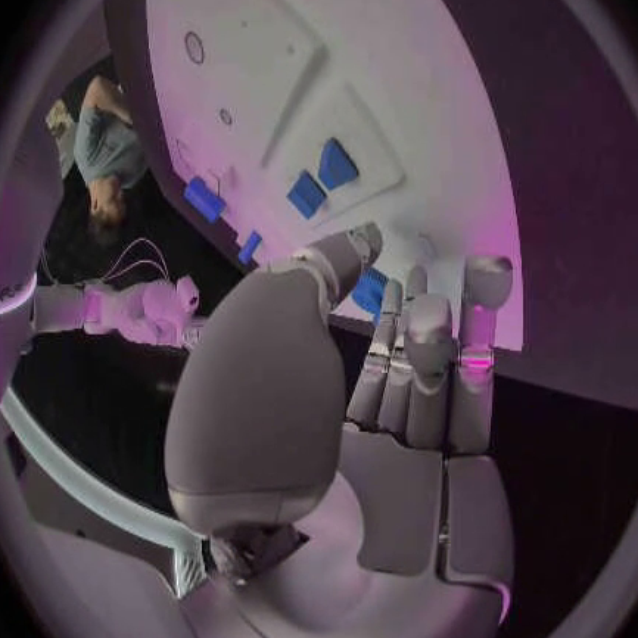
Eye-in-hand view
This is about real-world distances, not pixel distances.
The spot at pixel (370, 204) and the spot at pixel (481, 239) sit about 7 cm from each other.
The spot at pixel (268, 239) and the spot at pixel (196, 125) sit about 15 cm from each other.
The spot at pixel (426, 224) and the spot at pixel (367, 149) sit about 5 cm from each other.
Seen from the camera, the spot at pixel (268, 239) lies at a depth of 27 cm.
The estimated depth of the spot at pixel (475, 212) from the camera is 8 cm.
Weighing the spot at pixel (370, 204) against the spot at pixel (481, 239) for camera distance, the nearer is the spot at pixel (481, 239).
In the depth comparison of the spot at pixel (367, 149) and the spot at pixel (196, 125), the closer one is the spot at pixel (367, 149).
